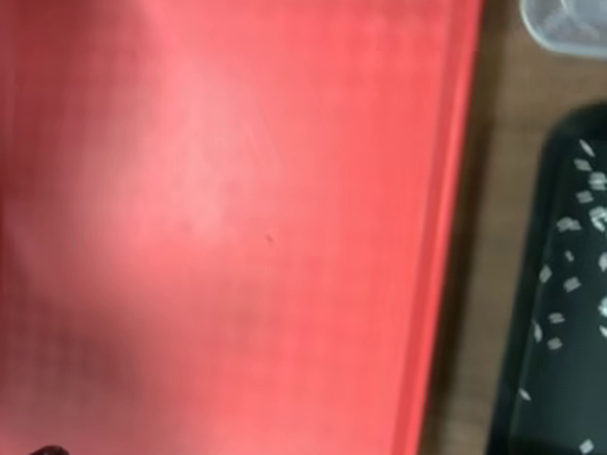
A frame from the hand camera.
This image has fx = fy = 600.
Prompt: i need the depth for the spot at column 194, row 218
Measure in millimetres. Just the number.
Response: 343

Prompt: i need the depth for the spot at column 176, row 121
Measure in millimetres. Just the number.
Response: 346

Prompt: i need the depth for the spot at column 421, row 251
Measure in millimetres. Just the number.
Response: 293

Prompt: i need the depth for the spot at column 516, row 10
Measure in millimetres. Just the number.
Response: 277

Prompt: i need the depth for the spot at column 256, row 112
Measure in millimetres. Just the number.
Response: 327

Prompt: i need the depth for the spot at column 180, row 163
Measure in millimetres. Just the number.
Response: 346

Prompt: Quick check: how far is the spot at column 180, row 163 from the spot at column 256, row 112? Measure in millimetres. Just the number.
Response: 55

